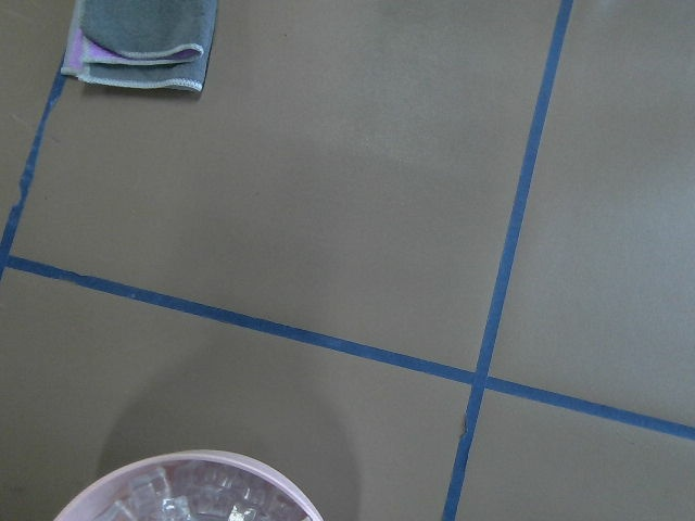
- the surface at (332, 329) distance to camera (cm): 40.9
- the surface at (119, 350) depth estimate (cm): 40.5
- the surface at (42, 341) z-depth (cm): 40.5
